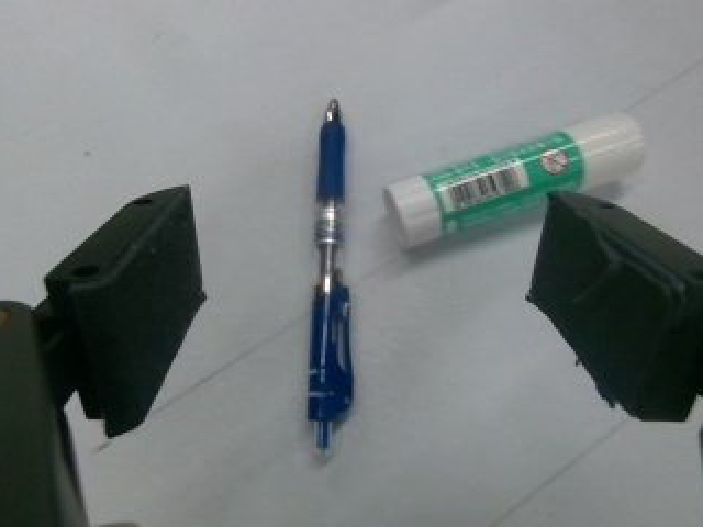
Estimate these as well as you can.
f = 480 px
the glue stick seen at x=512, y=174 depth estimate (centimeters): 17.5
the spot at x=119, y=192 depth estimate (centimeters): 21.1
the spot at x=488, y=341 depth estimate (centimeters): 17.5
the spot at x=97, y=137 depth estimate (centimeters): 22.4
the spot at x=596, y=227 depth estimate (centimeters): 8.8
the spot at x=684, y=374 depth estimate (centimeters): 7.5
